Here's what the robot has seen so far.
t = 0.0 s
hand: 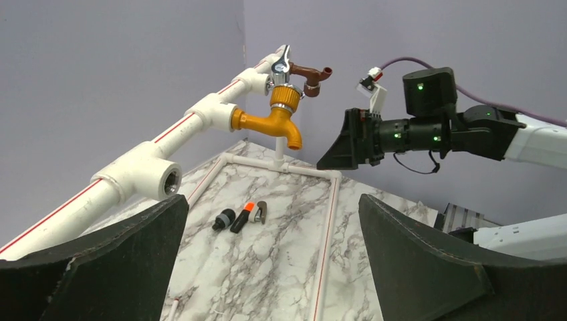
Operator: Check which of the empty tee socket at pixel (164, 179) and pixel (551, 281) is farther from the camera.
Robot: The empty tee socket at pixel (164, 179)
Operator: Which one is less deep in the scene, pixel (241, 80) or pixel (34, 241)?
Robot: Pixel (34, 241)
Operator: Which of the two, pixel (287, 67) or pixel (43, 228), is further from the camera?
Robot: Pixel (287, 67)
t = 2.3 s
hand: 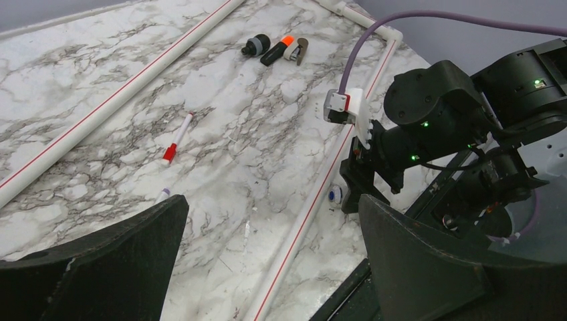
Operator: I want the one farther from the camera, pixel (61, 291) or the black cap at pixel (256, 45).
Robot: The black cap at pixel (256, 45)
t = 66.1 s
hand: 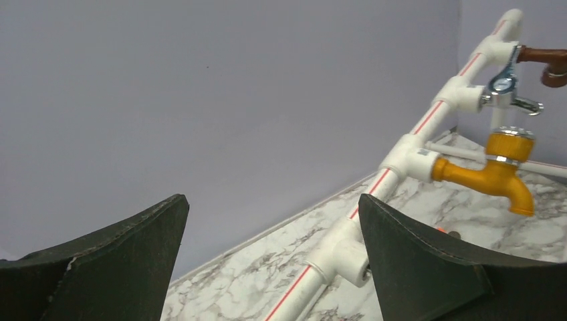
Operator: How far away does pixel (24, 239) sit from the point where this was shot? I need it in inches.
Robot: 24.0 inches
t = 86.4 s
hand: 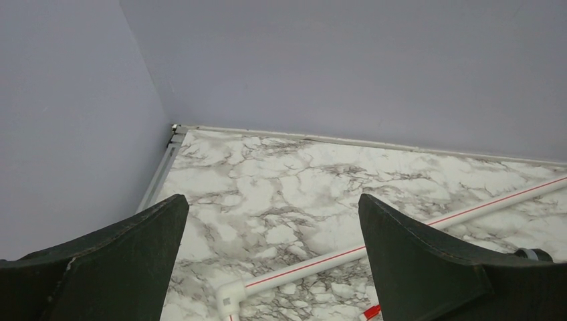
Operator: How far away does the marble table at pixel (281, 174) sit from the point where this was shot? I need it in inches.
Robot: 25.1 inches
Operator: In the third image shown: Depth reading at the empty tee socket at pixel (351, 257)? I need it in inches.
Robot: 10.5 inches
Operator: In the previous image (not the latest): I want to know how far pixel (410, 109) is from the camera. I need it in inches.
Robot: 32.4 inches
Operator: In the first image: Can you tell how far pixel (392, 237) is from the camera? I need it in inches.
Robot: 4.1 inches
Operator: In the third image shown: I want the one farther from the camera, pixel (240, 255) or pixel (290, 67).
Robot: Pixel (240, 255)
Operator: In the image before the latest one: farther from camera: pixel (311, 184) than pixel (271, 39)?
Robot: Yes
